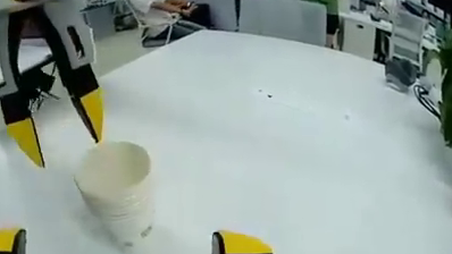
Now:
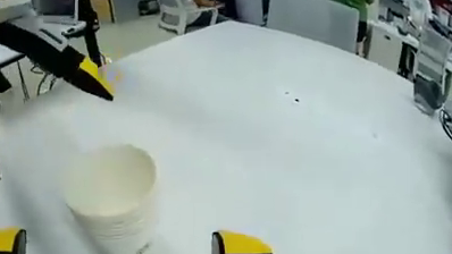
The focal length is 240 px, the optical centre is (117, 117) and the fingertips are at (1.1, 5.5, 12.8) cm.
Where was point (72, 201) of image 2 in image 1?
[83, 185]
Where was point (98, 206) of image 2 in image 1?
[104, 190]
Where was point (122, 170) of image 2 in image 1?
[122, 162]
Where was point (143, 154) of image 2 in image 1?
[140, 149]
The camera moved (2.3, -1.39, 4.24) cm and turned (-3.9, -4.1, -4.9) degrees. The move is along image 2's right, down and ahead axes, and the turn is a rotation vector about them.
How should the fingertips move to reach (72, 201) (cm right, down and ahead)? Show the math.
In image 1: (83, 185)
Lens distortion: too large to triangulate
Depth ≈ 16.3 cm
Right of the camera ≈ -3.2 cm
Down from the camera ≈ 6.0 cm
Offset = (right, down, depth) - fingertips = (-3.2, 6.0, 16.3) - (1.1, 5.5, 12.8) = (-4.3, 0.5, 3.5) cm
Is that point where the fingertips would close? no
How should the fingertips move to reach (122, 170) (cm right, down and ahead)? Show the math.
In image 1: (122, 162)
Lens distortion: small
With the camera's turn undone = (122, 162) rotated by (3.9, 4.1, 4.9) degrees = (136, 146)
Parallax in y = 146 - 170 = -24 px
Pixels from centre = 146 - 117 = 29 px
Depth = (focal length × move down - pixels from centre × move ahead) / parallax = (240 × (-1.39) - 29 × 4.24) / (-24) = (-333.6 - 122.96) / (-24) = -456.56 / (-24) = 19.0 cm
Right of the camera = (x - centre x) × depth / focal length = (122 - 117) × 19.0 / 240 = 0.4 cm
Down from the camera = (y - centre y) × depth / focal length = (170 - 117) × 19.0 / 240 = 4.2 cm
Offset = (right, down, depth) - fingertips = (0.4, 4.2, 19.0) - (1.1, 5.5, 12.8) = (-0.7, -1.3, 6.2) cm
Is that point where the fingertips would close? no
